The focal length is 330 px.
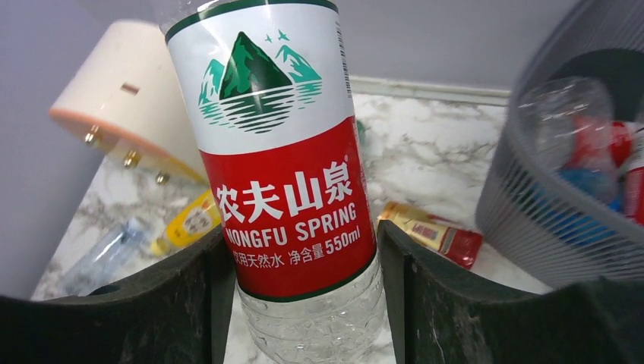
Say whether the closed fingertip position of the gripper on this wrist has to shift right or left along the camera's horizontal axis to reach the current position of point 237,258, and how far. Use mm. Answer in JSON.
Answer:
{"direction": "left", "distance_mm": 23}

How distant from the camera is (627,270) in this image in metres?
0.263

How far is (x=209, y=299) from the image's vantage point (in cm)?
10.1

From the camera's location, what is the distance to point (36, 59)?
627mm

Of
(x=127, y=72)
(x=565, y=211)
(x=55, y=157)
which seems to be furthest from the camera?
(x=55, y=157)

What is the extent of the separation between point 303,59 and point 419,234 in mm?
400

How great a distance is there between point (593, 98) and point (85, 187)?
0.912 m

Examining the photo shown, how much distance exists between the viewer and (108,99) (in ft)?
1.408

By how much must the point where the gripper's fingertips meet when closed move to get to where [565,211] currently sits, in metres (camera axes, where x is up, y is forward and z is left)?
(-0.003, 0.099, -0.190)

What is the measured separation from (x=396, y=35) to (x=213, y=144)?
506 mm

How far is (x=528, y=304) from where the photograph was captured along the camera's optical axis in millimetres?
42

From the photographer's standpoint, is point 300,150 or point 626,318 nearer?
point 626,318

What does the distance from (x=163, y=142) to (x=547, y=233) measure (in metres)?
0.467

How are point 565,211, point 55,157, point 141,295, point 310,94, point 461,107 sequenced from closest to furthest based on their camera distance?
1. point 141,295
2. point 310,94
3. point 565,211
4. point 461,107
5. point 55,157

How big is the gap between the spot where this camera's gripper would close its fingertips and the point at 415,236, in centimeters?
33.8

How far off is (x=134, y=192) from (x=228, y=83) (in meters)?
0.695

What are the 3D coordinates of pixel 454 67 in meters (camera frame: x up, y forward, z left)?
(0.199, 0.560, -0.222)

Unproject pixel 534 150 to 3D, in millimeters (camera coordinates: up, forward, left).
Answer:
(24, 233, -150)

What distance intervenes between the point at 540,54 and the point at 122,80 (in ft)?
1.576

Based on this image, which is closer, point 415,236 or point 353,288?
point 353,288

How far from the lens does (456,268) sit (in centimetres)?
8.8

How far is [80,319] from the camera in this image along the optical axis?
0.048 m

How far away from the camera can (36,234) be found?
67.2 cm

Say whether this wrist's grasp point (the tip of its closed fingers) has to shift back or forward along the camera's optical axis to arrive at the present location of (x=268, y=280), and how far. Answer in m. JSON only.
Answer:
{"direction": "back", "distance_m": 0.042}

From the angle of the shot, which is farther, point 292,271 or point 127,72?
point 127,72

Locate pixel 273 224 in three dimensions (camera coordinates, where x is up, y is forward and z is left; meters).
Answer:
(-0.012, 0.102, 0.016)

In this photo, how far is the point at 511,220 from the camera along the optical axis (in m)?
0.349
